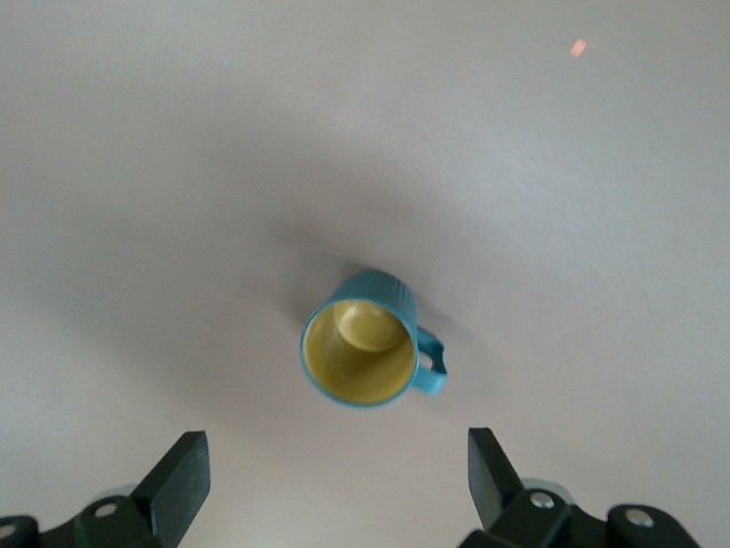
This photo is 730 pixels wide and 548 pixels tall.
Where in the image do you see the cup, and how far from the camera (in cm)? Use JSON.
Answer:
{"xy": [359, 355], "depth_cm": 37.0}

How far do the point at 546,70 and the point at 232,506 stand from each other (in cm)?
49.9

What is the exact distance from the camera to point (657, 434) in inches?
14.79

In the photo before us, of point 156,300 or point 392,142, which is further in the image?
point 156,300

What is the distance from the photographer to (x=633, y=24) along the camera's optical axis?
315 millimetres

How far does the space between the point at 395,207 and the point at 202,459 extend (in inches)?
10.39

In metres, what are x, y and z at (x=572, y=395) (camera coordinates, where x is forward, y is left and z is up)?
(0.379, -0.177, -0.104)

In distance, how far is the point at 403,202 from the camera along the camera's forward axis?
366 millimetres

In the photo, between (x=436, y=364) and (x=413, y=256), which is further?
(x=413, y=256)

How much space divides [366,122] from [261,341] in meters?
0.217

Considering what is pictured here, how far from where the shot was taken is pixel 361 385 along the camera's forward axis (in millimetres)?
327

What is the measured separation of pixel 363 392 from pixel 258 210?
182mm

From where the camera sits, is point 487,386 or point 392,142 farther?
point 487,386

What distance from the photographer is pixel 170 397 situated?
44.0 cm

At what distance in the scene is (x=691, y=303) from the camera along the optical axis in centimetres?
34.9

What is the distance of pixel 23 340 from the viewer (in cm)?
45.2

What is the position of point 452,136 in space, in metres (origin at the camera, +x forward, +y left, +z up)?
(0.350, -0.067, 0.111)

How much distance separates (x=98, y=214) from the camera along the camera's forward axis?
1.343 feet
